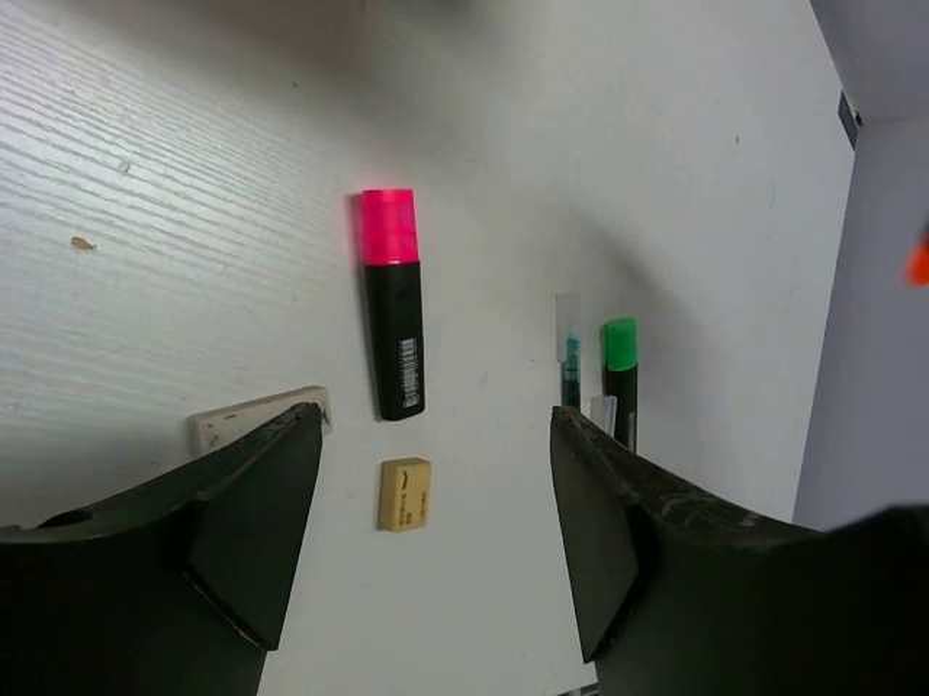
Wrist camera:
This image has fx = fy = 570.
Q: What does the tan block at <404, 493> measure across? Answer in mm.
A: 24 mm
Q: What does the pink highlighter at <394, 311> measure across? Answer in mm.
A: 25 mm
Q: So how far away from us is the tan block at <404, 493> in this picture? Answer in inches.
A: 10.7 in
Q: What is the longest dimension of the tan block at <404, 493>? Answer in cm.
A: 3.5 cm
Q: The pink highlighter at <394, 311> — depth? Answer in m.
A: 0.255 m
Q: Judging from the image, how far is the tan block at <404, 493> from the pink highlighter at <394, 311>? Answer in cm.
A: 8.8 cm
